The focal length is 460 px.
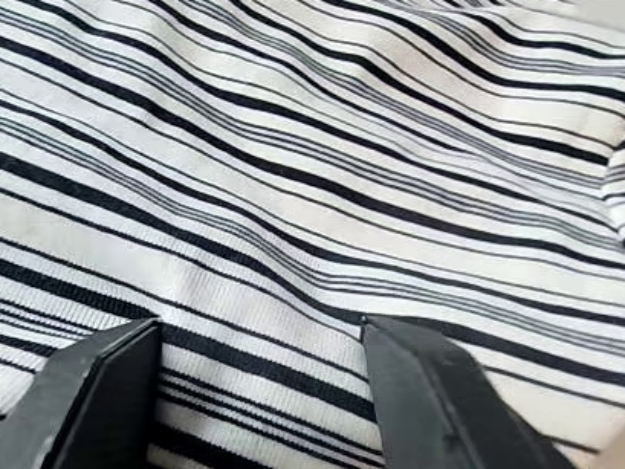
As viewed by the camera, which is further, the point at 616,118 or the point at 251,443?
the point at 616,118

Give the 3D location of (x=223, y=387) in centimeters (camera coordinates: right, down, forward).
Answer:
(-1.8, 3.1, 8.9)

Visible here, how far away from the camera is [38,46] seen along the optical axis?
0.127 meters

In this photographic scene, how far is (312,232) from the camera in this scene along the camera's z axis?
128mm

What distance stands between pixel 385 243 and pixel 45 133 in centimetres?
9.0

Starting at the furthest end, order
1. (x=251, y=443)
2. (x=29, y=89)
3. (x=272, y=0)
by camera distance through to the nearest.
1. (x=272, y=0)
2. (x=29, y=89)
3. (x=251, y=443)

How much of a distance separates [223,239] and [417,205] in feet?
0.185

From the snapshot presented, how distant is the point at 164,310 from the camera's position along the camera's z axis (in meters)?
0.099

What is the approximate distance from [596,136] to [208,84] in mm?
126

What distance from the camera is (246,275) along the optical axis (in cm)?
10.6

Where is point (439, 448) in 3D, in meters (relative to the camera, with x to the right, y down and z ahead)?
(0.017, 0.029, 0.061)

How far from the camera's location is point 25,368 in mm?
80

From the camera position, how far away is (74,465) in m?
0.054

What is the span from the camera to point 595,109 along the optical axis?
170 mm

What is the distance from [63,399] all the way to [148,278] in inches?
1.70

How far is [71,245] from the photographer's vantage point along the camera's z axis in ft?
0.323

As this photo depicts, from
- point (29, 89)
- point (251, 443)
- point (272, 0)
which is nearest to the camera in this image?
point (251, 443)

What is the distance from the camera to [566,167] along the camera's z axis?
0.159m

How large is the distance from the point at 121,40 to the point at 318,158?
6.4cm

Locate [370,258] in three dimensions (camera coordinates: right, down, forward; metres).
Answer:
(0.016, 0.007, 0.128)

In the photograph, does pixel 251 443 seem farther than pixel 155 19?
No

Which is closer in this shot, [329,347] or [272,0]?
[329,347]
